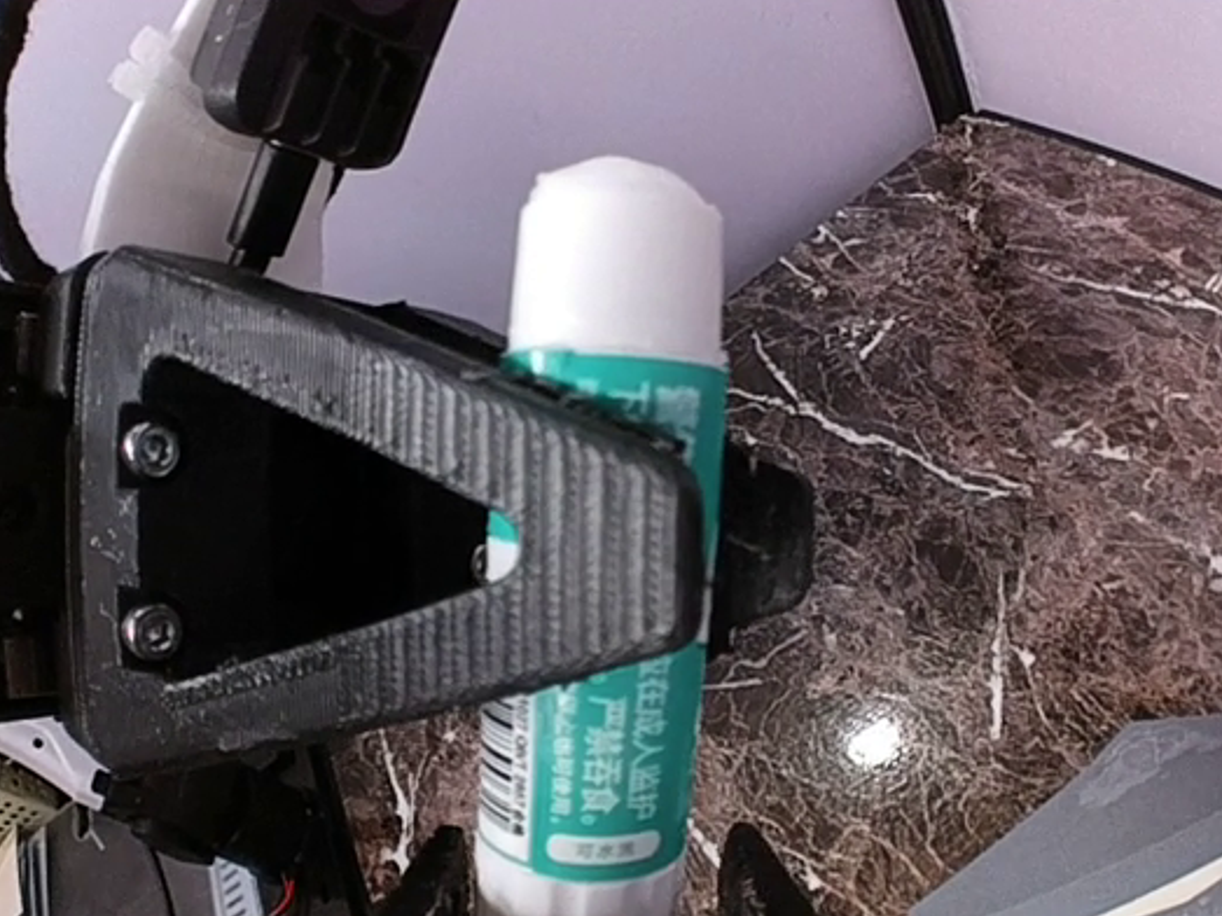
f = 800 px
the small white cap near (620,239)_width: 2.0cm
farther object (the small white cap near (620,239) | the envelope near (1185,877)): the envelope
